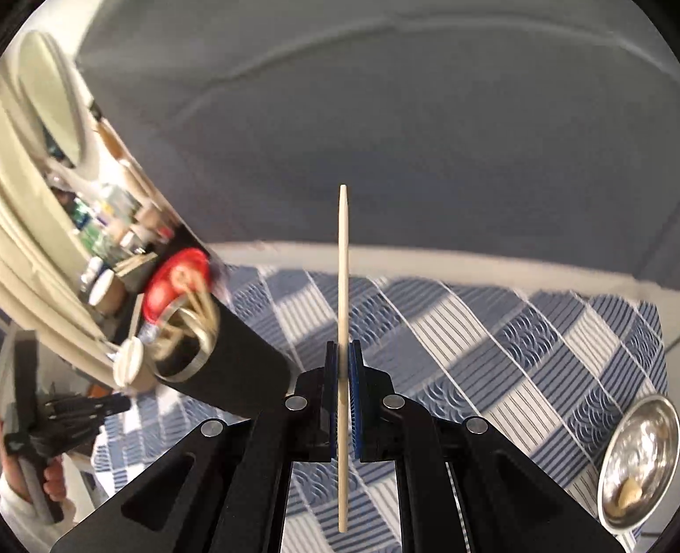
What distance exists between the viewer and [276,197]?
40.8 centimetres

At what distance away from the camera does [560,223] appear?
9.76 inches

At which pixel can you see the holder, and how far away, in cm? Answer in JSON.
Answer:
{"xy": [245, 364], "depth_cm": 24.8}

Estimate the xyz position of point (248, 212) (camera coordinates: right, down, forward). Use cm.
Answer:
(-16.6, -11.8, 46.6)

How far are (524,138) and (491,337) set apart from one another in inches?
9.04

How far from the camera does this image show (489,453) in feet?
0.174

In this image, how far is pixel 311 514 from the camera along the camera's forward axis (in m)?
0.220

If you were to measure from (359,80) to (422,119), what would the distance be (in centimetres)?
7.4

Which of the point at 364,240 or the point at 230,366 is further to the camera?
the point at 364,240

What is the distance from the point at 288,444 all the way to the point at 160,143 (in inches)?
20.79

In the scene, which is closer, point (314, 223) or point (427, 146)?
point (427, 146)

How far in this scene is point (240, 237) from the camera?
0.550m

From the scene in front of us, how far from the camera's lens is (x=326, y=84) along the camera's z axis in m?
0.227

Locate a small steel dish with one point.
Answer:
[647, 430]

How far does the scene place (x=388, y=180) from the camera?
0.312 metres

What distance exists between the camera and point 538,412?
0.702ft

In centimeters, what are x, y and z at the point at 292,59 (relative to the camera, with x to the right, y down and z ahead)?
(-4.8, -22.2, 20.9)

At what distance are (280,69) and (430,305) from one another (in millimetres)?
340

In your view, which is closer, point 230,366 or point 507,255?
point 230,366
